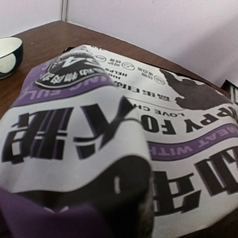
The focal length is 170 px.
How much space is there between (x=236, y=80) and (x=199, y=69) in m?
0.130

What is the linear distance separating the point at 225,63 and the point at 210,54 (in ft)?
0.191

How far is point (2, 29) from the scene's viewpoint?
1.398ft

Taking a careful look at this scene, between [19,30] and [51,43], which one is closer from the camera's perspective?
[51,43]

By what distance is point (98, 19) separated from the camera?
57.7 centimetres

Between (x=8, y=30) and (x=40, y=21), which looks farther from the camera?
(x=40, y=21)

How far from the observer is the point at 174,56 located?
0.518 metres

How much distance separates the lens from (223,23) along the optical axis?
368 millimetres

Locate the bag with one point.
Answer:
(120, 114)

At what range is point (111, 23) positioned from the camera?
1.851 ft

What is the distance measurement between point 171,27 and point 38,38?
16.79 inches

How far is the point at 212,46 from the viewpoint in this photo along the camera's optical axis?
43.0 cm

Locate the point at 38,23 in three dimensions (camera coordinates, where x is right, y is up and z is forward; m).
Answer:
(-0.329, 0.380, 0.548)

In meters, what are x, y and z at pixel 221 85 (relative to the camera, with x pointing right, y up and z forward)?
(0.344, 0.115, 0.482)

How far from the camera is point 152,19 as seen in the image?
1.569 feet

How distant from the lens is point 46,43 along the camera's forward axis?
0.427 meters

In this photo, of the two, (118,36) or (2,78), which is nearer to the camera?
(2,78)

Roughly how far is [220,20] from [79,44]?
0.421 m
